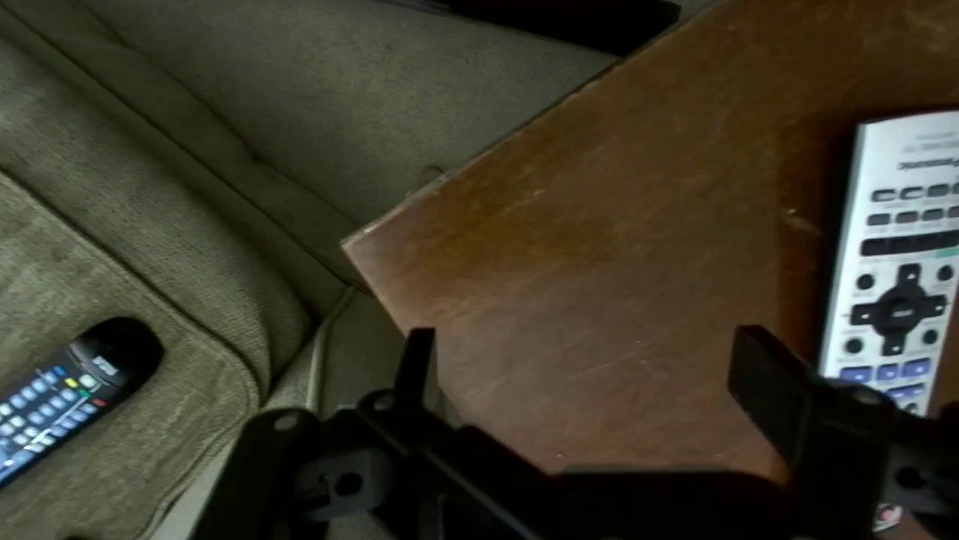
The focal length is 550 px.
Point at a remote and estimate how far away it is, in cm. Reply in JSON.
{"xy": [91, 373], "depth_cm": 34.5}
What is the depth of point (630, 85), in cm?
21.2
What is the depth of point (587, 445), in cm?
25.3
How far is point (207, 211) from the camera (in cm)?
41.9
